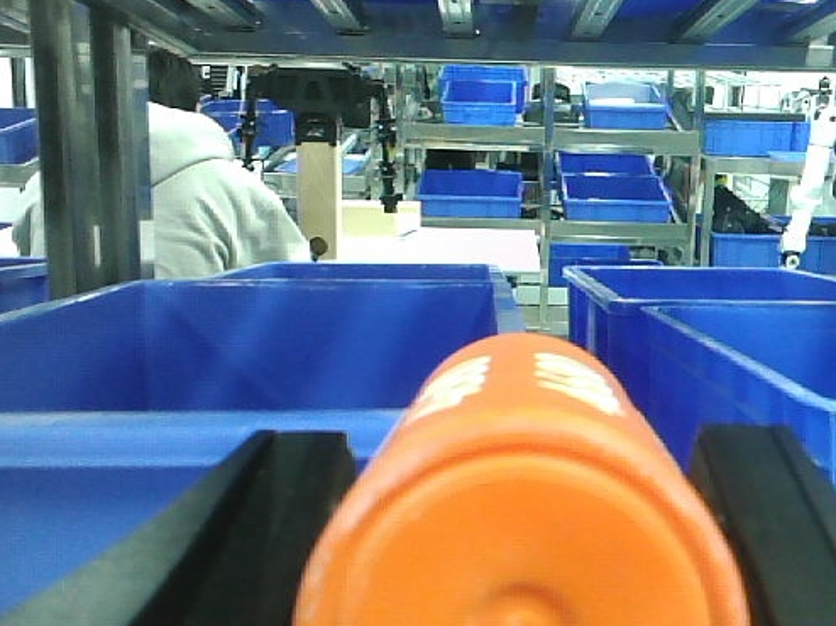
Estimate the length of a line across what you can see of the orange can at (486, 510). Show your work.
True size ~ 3.8 cm
Opposite edges: (337, 510), (704, 510)
Size in the image = 704 - 337 = 367 px
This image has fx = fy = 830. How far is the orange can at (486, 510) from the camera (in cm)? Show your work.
Distance from the camera = focal length * true size / size in the image = 830 * 3.8 / 367 = 8.6 cm
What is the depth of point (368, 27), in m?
1.088
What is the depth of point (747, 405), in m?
0.487
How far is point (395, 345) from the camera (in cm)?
76.2
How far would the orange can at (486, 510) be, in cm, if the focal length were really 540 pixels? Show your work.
Distance from the camera = focal length * true size / size in the image = 540 * 3.8 / 367 = 5.6 cm
